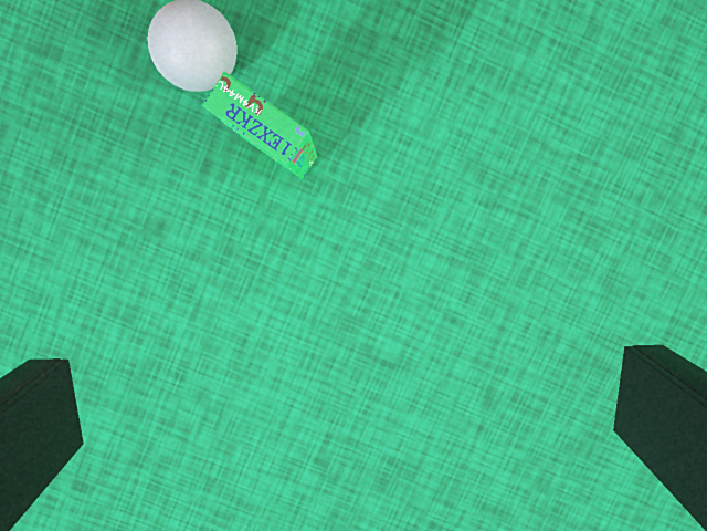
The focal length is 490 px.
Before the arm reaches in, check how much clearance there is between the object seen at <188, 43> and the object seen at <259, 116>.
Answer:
Approximately 0.8 in
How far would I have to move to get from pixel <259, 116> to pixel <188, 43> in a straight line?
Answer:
Approximately 3.0 in
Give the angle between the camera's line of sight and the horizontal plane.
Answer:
Approximately 83 degrees
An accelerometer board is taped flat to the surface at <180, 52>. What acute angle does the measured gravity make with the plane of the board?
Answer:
Approximately 66 degrees
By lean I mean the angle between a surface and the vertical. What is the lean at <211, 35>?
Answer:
Approximately 51 degrees
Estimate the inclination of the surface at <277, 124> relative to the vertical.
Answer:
Approximately 90 degrees
